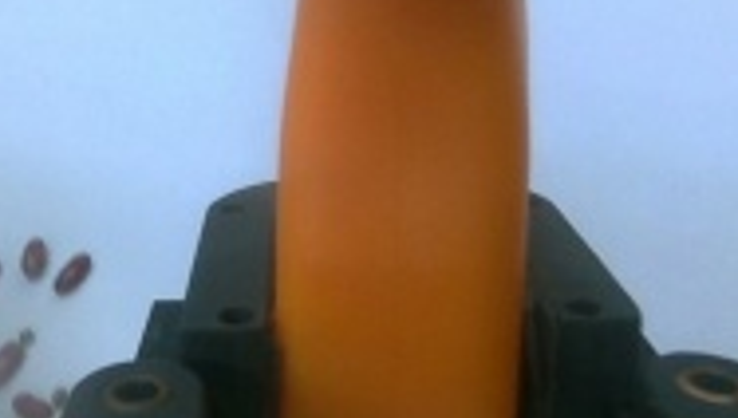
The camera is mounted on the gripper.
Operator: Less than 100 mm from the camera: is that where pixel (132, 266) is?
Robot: No.
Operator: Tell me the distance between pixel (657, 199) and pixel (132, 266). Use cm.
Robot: About 16.9 cm apart.
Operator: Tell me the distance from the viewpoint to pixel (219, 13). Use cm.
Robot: I'd estimate 37.2 cm.
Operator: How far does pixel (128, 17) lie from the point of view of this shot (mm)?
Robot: About 386 mm.
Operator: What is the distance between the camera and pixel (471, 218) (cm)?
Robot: It's 7.7 cm away.
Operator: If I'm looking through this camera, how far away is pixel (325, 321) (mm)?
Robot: Somewhere near 78 mm.
